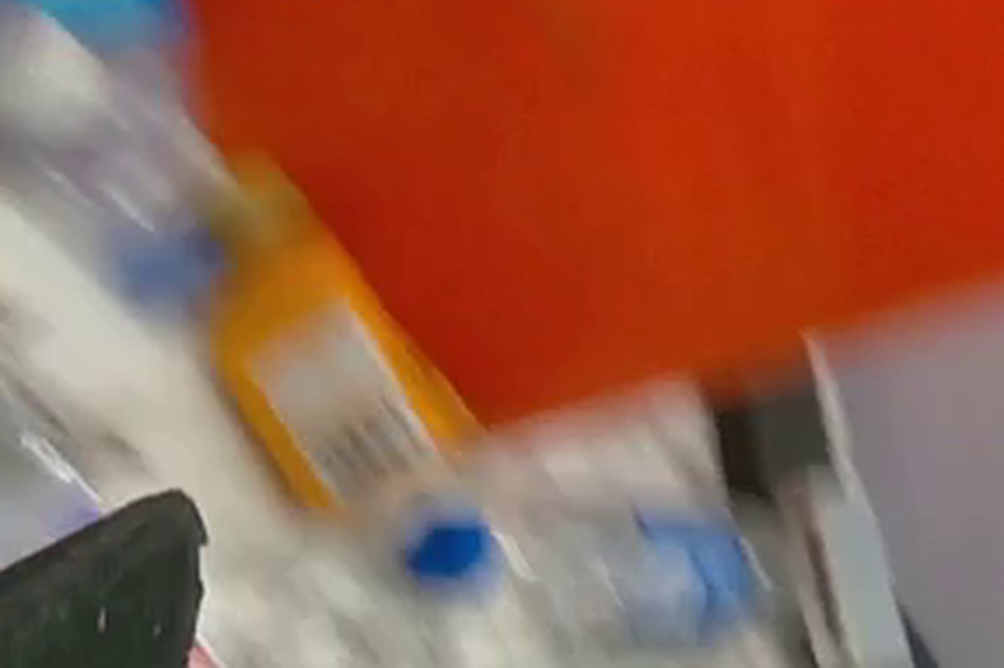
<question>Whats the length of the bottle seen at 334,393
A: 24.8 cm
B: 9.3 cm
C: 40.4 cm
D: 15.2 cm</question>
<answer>B: 9.3 cm</answer>
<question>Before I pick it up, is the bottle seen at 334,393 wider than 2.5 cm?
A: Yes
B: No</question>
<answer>A: Yes</answer>
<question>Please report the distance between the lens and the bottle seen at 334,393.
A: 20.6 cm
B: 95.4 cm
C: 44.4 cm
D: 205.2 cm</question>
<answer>C: 44.4 cm</answer>
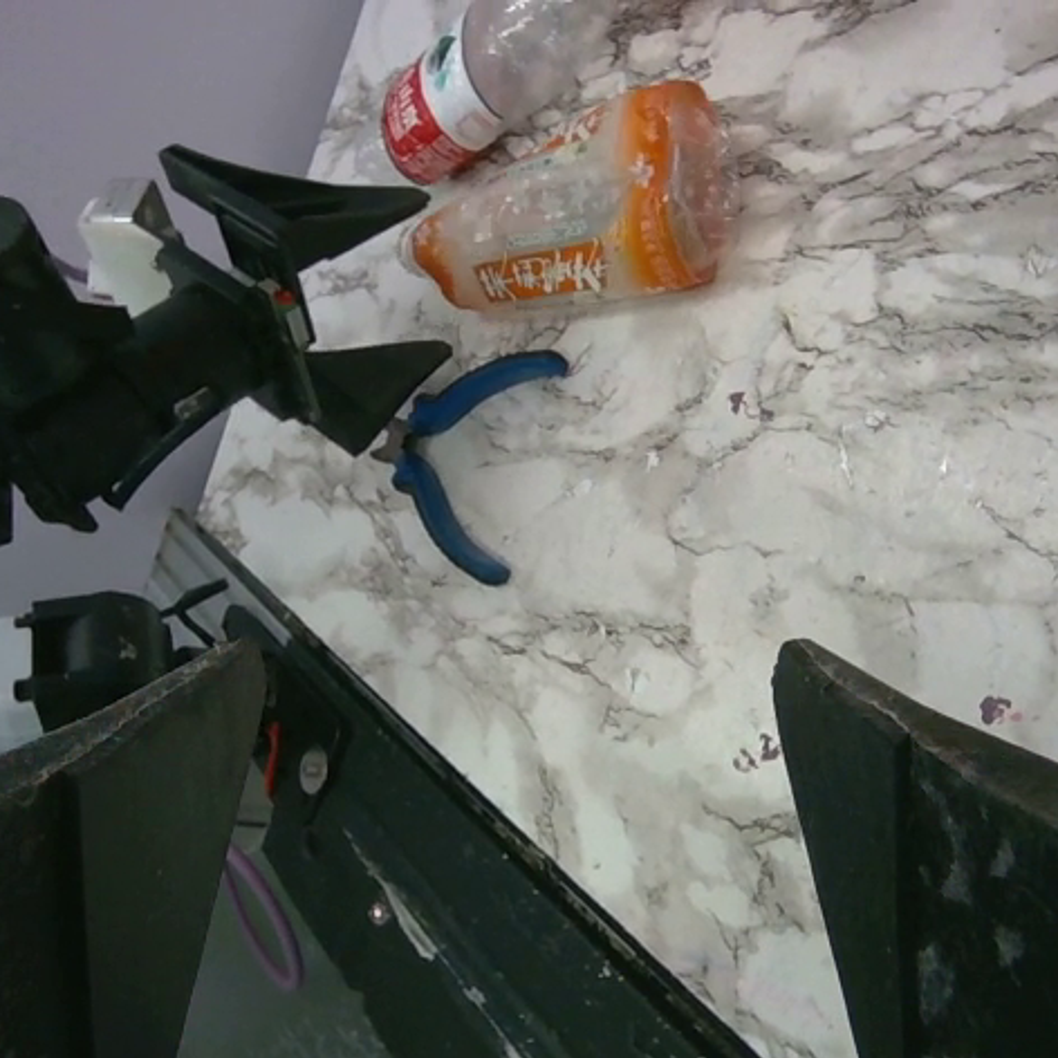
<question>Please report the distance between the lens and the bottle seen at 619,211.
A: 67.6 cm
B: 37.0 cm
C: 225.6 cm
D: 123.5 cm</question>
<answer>B: 37.0 cm</answer>
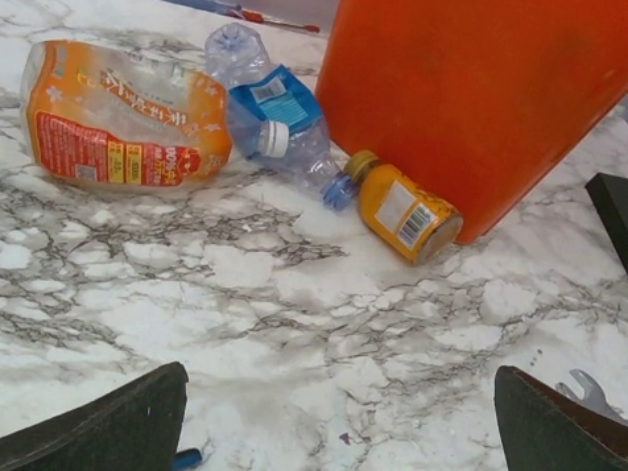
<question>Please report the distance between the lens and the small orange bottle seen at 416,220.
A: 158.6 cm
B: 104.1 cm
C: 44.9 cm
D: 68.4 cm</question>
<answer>C: 44.9 cm</answer>
